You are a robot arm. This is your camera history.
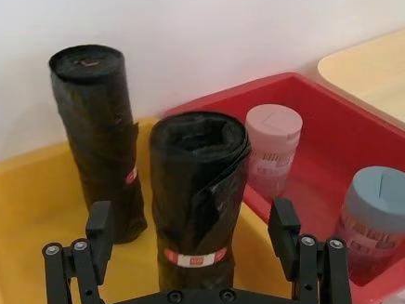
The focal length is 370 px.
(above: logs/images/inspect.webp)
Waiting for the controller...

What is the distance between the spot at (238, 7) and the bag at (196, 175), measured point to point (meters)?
0.252
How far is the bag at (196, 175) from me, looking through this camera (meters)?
0.162
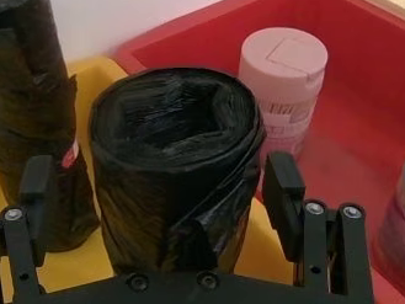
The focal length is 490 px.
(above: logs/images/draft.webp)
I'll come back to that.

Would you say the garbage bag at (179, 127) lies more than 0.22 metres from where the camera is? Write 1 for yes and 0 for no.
0
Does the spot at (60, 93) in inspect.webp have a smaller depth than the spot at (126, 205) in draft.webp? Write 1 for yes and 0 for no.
0
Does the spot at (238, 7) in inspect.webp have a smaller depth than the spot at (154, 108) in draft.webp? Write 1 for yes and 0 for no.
0
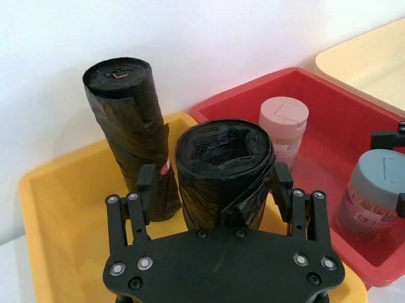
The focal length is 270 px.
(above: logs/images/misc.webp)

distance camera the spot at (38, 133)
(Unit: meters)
0.238
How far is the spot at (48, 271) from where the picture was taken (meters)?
0.185
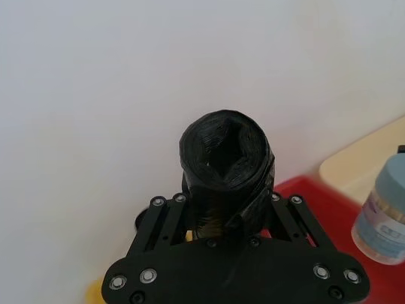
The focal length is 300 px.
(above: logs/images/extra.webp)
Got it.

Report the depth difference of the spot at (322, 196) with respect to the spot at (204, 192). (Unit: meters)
0.311
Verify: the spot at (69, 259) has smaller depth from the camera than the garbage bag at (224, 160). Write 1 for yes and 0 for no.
0
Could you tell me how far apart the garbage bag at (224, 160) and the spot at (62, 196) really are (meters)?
0.222
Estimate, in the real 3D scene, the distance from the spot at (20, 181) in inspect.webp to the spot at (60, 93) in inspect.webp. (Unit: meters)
0.119
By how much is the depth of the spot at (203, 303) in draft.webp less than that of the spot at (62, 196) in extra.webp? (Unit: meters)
0.186
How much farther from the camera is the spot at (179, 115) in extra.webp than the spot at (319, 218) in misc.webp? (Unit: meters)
0.207
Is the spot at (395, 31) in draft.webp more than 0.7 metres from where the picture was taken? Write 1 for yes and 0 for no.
0
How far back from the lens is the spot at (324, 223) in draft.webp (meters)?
0.154
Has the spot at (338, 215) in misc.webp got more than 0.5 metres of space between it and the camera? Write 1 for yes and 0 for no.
0
